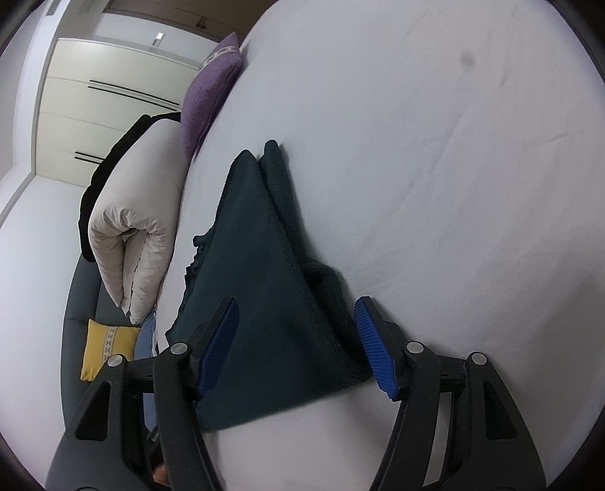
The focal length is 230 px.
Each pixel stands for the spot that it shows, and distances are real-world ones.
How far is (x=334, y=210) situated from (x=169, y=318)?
0.671m

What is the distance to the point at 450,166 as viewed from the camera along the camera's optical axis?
0.099 meters

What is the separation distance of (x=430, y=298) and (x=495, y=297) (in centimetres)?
3.5

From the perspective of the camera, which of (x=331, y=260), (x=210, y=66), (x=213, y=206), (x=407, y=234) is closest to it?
(x=407, y=234)

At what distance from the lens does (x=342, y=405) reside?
0.123 m

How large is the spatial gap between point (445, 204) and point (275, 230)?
0.414 feet

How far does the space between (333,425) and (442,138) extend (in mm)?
194

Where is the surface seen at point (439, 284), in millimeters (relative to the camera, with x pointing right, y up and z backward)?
(69, -20, -99)

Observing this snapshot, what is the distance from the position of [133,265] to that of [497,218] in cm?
104.5

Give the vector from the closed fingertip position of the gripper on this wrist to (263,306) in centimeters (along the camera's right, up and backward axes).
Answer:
(-3.1, -1.3, -4.9)

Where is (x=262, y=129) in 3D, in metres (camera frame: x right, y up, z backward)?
(-0.052, 0.157, -0.287)

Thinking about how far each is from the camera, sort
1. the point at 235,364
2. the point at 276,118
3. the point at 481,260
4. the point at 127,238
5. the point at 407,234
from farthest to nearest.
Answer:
the point at 127,238 → the point at 276,118 → the point at 235,364 → the point at 407,234 → the point at 481,260

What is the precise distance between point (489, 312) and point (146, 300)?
3.779 feet

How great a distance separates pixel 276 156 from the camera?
0.227m

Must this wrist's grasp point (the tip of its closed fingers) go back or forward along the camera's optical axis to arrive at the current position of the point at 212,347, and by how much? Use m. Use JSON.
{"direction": "back", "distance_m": 0.051}

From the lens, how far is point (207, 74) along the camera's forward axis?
53.2 centimetres

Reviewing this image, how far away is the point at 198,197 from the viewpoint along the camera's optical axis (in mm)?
517

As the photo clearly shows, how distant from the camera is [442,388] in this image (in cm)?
6.0

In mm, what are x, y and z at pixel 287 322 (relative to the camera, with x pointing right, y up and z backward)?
(-9, -54, -153)

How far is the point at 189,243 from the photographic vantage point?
50.7 cm

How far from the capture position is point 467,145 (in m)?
0.091

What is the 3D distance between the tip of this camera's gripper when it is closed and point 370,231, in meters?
0.061

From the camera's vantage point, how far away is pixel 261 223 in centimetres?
20.5

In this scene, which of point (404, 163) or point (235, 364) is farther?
point (235, 364)

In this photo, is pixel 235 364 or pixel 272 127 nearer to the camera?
pixel 235 364

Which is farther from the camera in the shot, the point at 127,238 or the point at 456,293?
the point at 127,238

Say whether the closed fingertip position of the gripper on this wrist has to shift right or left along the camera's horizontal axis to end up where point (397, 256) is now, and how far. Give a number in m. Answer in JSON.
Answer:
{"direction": "right", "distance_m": 0.052}
